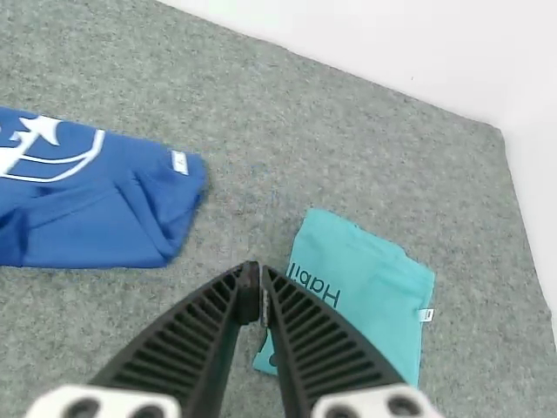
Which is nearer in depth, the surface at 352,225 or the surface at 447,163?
the surface at 352,225
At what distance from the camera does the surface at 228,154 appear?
0.427m
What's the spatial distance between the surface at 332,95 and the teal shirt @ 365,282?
0.267m
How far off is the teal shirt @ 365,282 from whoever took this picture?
0.398m
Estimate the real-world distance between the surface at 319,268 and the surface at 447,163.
0.294m
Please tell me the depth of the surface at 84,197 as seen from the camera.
0.339m
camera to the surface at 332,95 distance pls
0.534m
